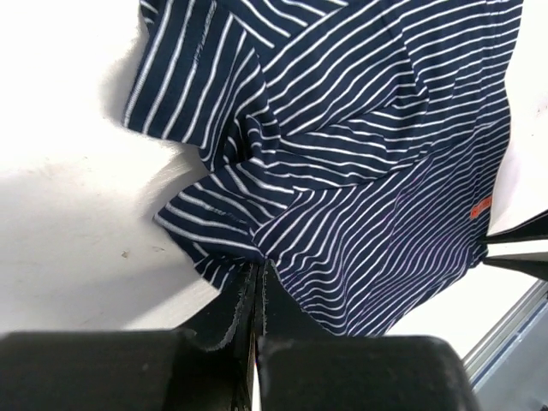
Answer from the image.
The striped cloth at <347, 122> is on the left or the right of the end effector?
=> right
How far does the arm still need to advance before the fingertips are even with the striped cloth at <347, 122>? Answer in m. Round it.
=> 0.06
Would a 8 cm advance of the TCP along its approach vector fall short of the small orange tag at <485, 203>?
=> yes
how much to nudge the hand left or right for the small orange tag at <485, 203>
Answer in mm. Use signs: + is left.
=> -183
